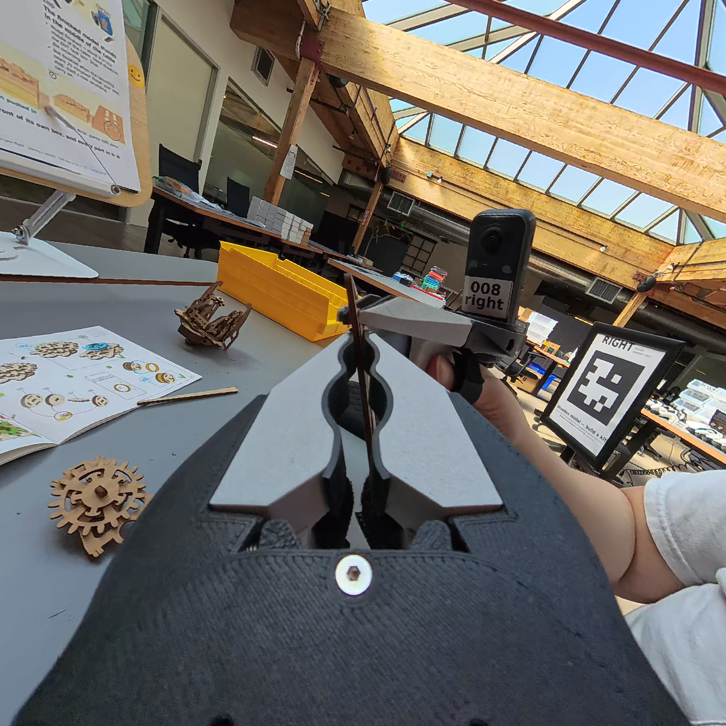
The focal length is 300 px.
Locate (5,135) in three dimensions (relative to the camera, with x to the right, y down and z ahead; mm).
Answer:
(-388, -247, 331)

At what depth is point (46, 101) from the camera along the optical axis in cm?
36.1

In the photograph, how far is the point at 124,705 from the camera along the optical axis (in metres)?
0.038

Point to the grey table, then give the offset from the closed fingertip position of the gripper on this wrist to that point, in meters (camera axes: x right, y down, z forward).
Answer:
[118, 298], offset (-0.363, -0.081, 0.299)

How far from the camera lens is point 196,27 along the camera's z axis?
3813mm

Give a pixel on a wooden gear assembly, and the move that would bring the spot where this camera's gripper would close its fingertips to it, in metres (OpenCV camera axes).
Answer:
[98,499], offset (-0.154, 0.094, 0.025)

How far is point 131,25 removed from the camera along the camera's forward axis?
3328mm

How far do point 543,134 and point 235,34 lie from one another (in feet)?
14.462

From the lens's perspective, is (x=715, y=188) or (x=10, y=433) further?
(x=715, y=188)

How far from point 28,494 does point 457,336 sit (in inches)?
10.62

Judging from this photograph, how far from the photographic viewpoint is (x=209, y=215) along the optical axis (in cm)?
213.6

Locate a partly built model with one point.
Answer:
(212, 318)

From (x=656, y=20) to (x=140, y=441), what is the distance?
7.305 m

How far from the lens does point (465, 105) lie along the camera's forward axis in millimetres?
3722

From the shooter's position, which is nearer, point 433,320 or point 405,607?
point 405,607

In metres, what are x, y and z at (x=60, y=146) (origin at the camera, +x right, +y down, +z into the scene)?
(-0.374, -0.267, 0.377)

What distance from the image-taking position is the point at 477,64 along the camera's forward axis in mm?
3603

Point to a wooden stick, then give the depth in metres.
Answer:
(188,395), 0.318 metres

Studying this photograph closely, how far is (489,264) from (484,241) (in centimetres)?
1.8

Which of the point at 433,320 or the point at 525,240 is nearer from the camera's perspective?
the point at 433,320

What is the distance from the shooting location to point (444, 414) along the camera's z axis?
8.7 centimetres
